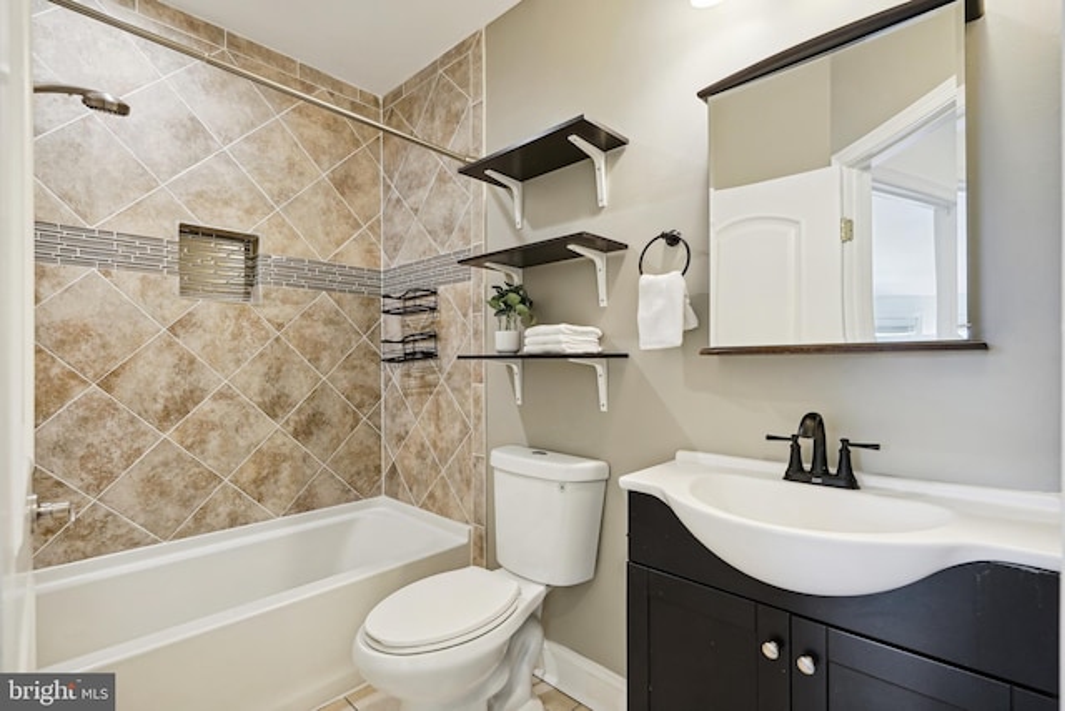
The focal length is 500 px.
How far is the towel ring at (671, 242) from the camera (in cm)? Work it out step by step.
Edges: (639, 254), (691, 254)
True span: about 16.6 cm
Span in the image = 691 - 639 = 52 px
Depth = focal length * true span / span in the image = 500 * 16.6 / 52 = 159.6 cm
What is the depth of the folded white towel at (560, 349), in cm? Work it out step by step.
Edges: (520, 350), (601, 348)
True span: about 27.8 cm
Span in the image = sqrt((601 - 520)^2 + (350 - 348)^2) = 81 px
Depth = focal length * true span / span in the image = 500 * 27.8 / 81 = 171.6 cm
